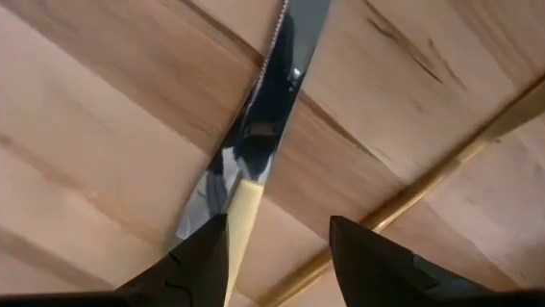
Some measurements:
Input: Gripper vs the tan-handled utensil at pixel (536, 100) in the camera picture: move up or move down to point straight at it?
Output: Up.
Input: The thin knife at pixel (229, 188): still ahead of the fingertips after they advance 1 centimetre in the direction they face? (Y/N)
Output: Y.
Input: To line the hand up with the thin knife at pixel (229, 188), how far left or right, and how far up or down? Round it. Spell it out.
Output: Left: two centimetres, up: zero centimetres.
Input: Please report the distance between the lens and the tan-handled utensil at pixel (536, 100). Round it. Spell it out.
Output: Twelve centimetres.
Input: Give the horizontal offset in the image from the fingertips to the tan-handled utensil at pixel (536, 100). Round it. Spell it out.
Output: Right: ten centimetres.
